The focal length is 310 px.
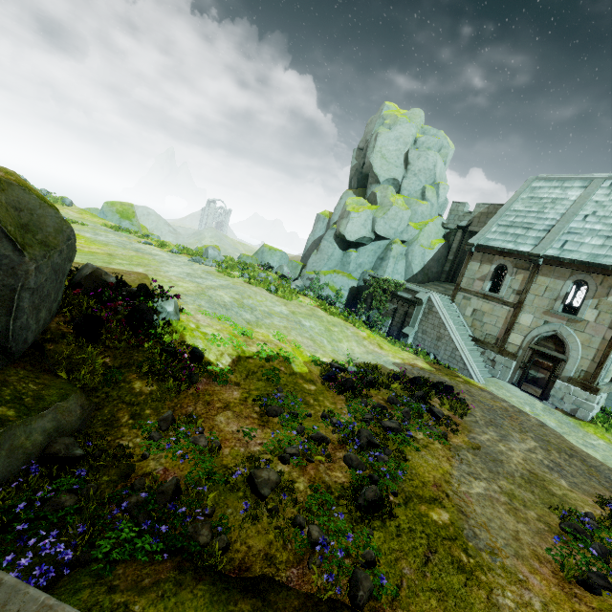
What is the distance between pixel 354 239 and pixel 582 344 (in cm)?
1601

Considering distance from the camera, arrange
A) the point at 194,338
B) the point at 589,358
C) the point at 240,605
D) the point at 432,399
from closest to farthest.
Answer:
the point at 240,605, the point at 194,338, the point at 432,399, the point at 589,358

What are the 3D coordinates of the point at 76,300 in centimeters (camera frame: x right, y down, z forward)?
(-618, -14, 823)

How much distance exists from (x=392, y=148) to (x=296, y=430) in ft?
92.7

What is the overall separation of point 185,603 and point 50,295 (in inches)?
257

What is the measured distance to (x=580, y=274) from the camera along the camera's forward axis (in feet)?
52.1

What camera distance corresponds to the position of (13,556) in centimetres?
360

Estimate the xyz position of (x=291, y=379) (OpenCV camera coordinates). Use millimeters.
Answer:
(-497, 2454, 10266)

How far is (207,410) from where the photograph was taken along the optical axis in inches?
301

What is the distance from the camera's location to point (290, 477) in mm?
6285

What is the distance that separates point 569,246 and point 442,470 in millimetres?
15876

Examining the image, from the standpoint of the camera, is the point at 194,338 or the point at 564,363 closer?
the point at 194,338

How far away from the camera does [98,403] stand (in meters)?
6.61

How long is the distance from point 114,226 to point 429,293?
25.5 m

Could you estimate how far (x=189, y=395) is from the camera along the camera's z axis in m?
7.77

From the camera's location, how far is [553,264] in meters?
16.7

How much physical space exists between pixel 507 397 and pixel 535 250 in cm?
840

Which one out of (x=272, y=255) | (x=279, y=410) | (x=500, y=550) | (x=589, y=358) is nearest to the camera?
(x=500, y=550)

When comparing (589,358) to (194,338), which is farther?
(589,358)

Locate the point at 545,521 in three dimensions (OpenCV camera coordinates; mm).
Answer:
(5645, 5081, 7211)

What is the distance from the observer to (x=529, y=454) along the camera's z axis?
10.3m

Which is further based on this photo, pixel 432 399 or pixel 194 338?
pixel 432 399

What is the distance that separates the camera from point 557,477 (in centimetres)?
957
